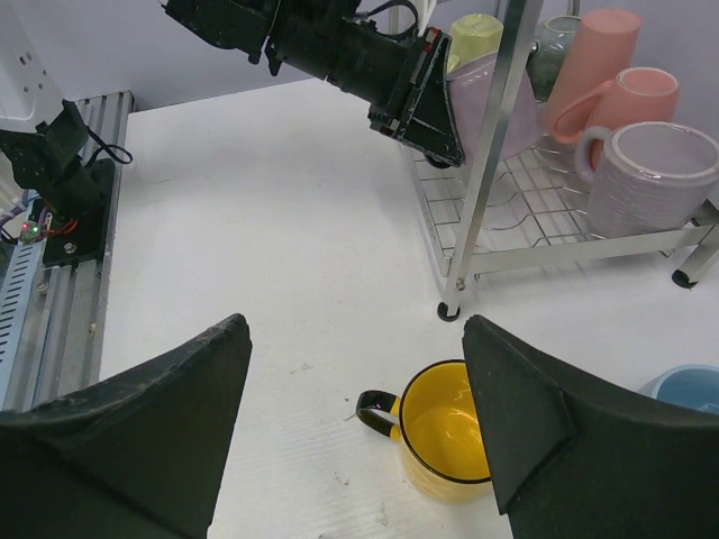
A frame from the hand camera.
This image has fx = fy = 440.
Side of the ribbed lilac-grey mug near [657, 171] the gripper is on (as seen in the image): left
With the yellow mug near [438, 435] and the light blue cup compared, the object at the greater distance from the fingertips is the light blue cup.
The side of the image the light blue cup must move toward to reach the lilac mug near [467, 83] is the left.
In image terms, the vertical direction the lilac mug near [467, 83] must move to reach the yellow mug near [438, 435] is down.
